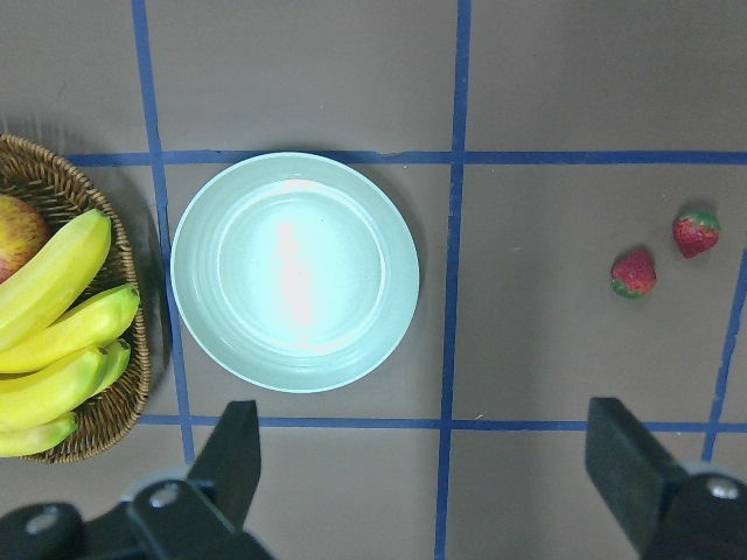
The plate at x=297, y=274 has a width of 195 mm.
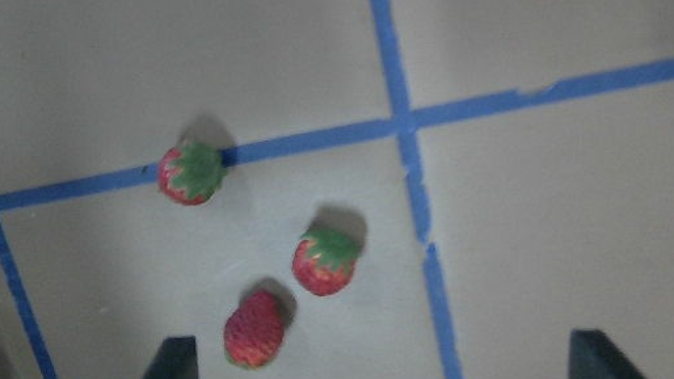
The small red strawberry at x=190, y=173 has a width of 30 mm.
